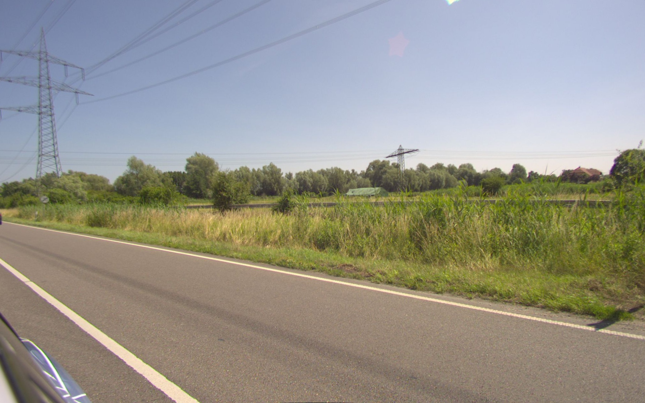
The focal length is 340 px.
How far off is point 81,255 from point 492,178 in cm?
7902

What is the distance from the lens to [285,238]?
456 inches

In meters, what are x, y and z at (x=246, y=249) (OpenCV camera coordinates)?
(-2.33, 1.54, 10.94)

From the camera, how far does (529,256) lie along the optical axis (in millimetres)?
6937

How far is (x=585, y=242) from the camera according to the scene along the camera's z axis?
6.20m

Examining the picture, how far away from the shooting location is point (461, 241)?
7.84m

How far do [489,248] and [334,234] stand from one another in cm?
481

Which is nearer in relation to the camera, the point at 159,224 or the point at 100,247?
the point at 100,247

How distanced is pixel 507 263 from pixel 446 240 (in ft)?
5.10

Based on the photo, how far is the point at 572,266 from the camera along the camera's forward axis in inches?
238

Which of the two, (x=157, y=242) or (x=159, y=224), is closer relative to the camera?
(x=157, y=242)

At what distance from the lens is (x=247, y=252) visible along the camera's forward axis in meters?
9.75

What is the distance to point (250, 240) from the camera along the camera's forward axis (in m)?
12.4

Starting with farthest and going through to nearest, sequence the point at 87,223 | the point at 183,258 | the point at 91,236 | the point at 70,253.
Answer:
the point at 87,223 > the point at 91,236 > the point at 70,253 > the point at 183,258

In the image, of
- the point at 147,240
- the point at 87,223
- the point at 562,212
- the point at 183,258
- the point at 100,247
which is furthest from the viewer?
the point at 87,223

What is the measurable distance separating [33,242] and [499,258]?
698 inches

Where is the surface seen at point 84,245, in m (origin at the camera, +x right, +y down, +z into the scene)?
(-9.01, 1.69, 12.95)

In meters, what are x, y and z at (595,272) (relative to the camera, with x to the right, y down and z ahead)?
(4.99, 1.26, 6.02)

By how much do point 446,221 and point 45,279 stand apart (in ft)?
30.7

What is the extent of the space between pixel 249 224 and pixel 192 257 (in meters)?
3.95

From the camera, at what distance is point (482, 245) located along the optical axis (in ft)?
24.5

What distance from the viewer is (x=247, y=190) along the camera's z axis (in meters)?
27.7

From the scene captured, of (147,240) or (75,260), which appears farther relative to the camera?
(147,240)
